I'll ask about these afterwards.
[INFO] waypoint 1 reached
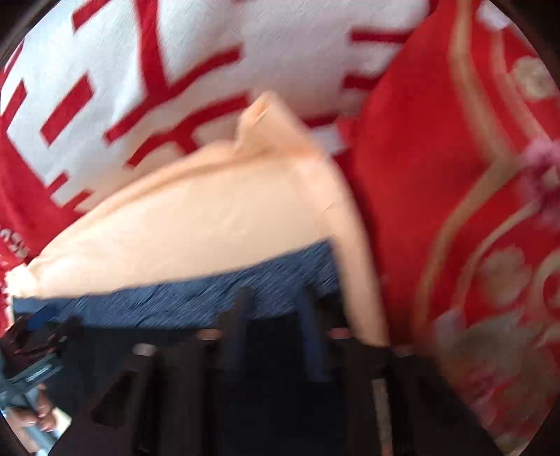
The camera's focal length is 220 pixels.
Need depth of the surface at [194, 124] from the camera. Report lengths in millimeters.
122 mm.
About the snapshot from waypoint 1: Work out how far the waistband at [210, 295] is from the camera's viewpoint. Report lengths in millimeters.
126 mm.
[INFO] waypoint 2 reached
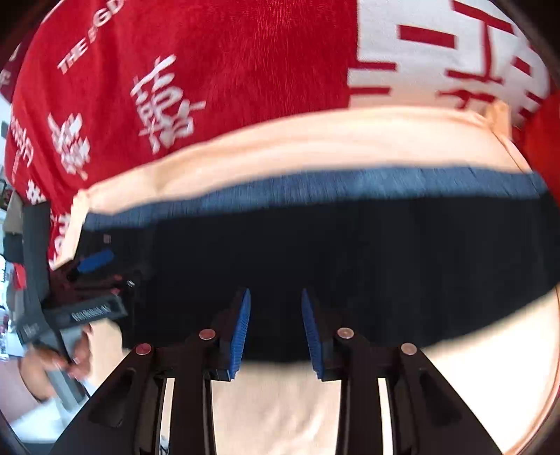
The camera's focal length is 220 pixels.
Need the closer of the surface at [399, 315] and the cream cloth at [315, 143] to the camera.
The surface at [399, 315].
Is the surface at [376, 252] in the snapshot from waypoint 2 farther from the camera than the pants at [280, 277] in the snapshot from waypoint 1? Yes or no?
Yes.
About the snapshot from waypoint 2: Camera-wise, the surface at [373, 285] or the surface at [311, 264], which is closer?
The surface at [373, 285].
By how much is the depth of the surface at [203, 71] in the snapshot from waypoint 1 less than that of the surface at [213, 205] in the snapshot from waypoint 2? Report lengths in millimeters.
161 mm.
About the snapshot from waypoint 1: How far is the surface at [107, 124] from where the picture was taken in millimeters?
94 mm.
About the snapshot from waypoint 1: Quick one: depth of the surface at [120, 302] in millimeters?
139 mm.
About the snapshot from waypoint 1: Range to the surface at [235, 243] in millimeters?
155 mm.
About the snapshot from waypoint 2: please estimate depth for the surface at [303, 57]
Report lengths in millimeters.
154 mm.
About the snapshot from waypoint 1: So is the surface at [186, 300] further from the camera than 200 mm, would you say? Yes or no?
No.
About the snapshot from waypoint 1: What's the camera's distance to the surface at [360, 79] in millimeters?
106 mm.
